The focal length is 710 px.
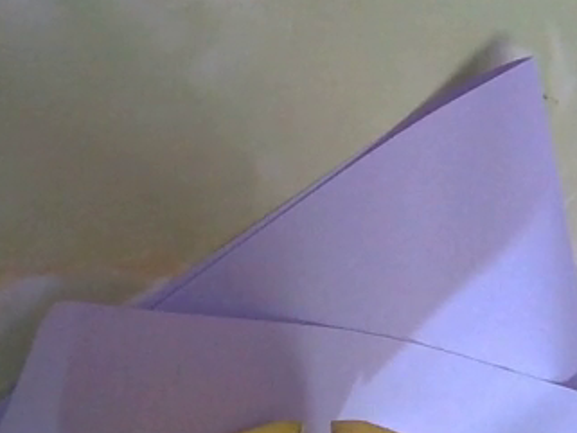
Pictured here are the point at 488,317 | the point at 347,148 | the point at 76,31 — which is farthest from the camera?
the point at 488,317

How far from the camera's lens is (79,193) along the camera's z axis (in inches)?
2.71

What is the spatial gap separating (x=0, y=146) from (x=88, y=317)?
20 millimetres

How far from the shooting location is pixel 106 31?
6.6 centimetres

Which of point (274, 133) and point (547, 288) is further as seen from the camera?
point (547, 288)

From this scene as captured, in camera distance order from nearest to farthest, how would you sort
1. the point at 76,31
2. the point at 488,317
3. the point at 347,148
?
1. the point at 76,31
2. the point at 347,148
3. the point at 488,317

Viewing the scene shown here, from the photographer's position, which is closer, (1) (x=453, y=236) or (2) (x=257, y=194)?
(2) (x=257, y=194)

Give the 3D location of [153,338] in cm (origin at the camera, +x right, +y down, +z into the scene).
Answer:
(-1.5, 1.3, 7.7)

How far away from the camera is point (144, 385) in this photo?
7.8 cm

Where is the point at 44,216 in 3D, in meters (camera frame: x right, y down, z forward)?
(-0.023, 0.000, 0.067)

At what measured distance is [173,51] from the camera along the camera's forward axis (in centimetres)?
7.1

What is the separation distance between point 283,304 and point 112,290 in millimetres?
23

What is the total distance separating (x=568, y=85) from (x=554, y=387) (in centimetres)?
5.6

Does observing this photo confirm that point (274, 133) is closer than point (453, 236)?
Yes

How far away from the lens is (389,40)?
0.089 m

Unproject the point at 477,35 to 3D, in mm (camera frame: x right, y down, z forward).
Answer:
(27, -26, 99)

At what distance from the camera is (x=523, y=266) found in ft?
0.382

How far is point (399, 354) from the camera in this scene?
4.04 inches

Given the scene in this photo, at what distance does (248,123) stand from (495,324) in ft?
0.196

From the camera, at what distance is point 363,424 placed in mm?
88

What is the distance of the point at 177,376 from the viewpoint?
0.080m
